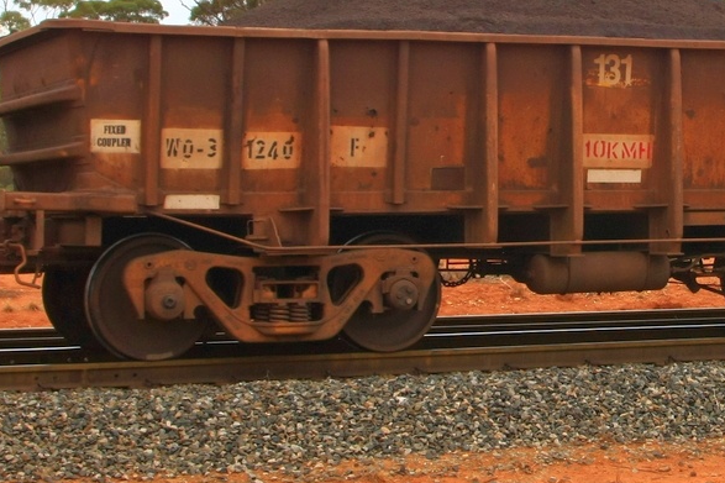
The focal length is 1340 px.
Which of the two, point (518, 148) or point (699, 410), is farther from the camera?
point (518, 148)

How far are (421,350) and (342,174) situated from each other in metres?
1.42

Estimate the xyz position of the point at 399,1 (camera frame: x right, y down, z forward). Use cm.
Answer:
(39, -258, 1434)

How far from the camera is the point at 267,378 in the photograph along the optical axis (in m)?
9.47

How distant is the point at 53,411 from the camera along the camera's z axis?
26.7 feet

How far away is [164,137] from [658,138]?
375 centimetres

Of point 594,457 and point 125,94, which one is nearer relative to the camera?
point 594,457

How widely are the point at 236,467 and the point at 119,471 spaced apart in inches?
24.2

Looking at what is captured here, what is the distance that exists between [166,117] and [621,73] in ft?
11.3

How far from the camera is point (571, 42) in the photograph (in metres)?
9.90

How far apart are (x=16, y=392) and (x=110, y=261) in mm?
1193

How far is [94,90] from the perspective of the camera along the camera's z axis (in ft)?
30.5

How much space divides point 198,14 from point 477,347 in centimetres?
2950

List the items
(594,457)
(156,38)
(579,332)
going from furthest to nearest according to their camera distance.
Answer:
(579,332)
(156,38)
(594,457)

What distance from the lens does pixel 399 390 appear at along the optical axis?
8.57m

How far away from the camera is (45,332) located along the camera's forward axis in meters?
11.8

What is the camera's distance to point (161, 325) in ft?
32.0

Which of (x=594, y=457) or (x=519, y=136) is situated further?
(x=519, y=136)

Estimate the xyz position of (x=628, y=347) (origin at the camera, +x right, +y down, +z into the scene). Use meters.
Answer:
(1.96, 0.79, 9.86)

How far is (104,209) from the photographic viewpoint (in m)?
9.25

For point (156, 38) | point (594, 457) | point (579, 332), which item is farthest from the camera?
point (579, 332)

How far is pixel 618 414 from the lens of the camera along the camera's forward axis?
8448mm

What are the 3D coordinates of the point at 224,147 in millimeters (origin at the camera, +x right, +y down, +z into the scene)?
(-969, -669, 9635)
